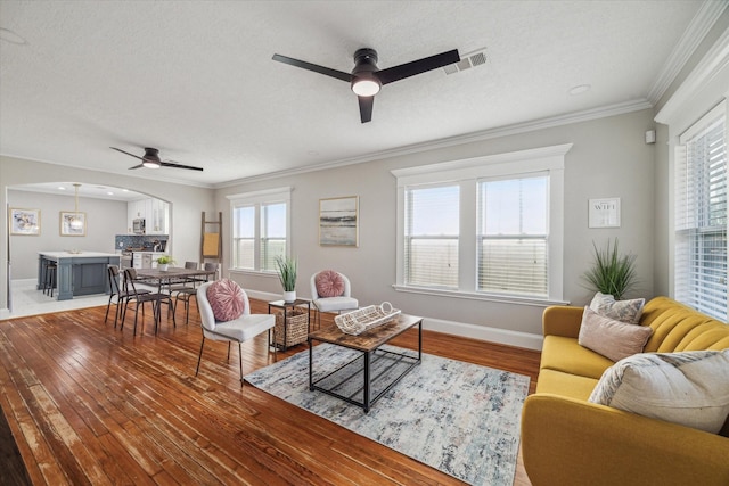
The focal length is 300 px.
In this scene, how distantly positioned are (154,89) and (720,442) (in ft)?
13.5

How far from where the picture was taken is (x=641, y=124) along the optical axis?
117 inches

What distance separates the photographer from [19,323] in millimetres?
4449

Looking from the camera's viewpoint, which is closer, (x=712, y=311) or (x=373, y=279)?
(x=712, y=311)

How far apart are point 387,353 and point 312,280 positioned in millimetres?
1481

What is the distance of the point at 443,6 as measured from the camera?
1.78m

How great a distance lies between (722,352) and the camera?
1200 millimetres

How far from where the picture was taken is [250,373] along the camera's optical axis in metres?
2.88

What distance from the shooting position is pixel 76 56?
2236 mm

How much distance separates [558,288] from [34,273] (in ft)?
39.8

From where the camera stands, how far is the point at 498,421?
2.15 m

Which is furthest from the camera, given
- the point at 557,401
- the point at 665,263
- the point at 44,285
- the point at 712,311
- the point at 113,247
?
the point at 113,247

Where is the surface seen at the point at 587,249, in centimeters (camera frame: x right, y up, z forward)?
(239, -7, 325)

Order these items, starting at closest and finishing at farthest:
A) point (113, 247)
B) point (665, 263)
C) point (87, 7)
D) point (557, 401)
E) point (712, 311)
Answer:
point (557, 401), point (87, 7), point (712, 311), point (665, 263), point (113, 247)

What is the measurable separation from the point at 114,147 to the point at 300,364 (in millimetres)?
4161

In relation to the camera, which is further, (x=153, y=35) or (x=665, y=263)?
(x=665, y=263)

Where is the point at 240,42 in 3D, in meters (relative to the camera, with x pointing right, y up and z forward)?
(-0.85, 1.39, 2.09)

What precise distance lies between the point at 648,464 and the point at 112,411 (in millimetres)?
3147

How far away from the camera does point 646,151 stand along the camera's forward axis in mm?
2973

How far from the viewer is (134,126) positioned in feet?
11.8

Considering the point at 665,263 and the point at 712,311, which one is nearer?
the point at 712,311

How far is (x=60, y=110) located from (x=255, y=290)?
4157 millimetres

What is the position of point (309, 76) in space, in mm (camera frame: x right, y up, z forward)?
(-461, 1386, 2521)
